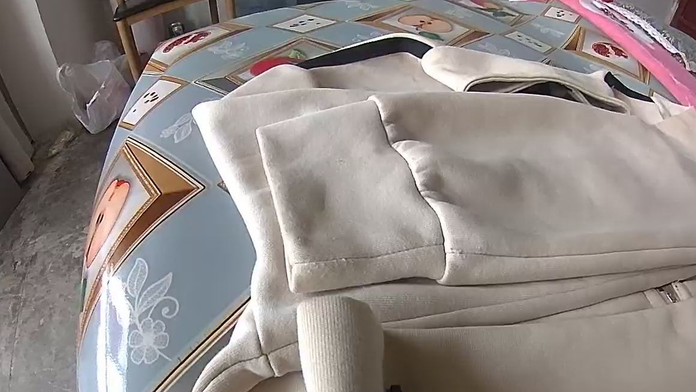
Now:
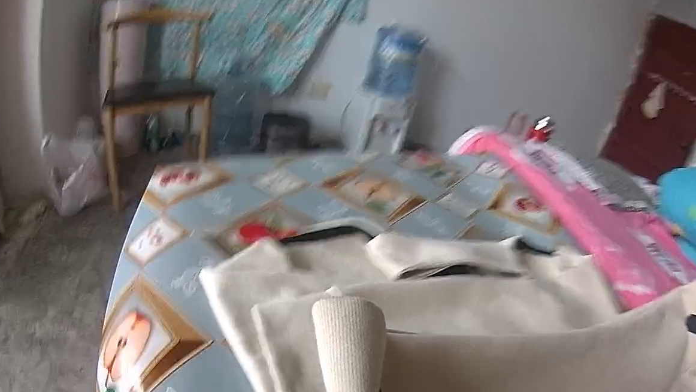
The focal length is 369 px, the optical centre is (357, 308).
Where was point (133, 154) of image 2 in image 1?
hidden
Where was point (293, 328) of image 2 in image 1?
[315, 147]
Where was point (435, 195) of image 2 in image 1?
[501, 30]
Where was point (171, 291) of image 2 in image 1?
[159, 142]
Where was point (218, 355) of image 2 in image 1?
[209, 202]
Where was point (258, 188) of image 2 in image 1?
[279, 28]
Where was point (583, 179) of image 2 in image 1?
[661, 41]
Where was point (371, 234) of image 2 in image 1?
[426, 45]
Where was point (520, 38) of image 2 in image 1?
out of view
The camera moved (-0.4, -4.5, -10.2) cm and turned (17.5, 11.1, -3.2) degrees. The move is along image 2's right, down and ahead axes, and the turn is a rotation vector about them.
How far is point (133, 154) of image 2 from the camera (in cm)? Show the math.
Same point in image 1: hidden, so can't triangulate
Depth by eye ≈ 141.2 cm
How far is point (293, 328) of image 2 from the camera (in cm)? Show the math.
Same point in image 1: (315, 147)
Lens distortion: too large to triangulate
Depth by eye ≈ 28.7 cm
